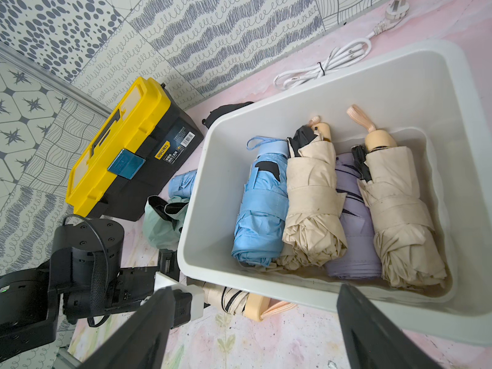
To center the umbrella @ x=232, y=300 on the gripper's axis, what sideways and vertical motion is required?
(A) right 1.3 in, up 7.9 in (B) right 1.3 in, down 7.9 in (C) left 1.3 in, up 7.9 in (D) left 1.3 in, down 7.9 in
(D) left 1.3 in, down 7.9 in
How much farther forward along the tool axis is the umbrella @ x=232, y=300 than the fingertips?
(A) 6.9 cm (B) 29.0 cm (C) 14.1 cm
(C) 14.1 cm
